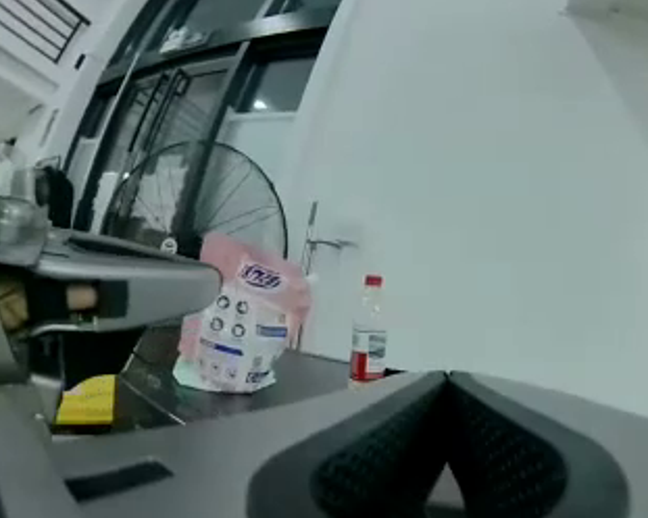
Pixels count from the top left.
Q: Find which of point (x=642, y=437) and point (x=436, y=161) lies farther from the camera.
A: point (x=436, y=161)
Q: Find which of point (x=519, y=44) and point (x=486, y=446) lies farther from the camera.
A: point (x=519, y=44)
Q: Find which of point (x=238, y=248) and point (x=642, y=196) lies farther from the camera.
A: point (x=642, y=196)
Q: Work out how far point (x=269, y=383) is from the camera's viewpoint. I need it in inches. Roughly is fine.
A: 24
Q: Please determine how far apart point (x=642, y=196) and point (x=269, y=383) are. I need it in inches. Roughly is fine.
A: 49
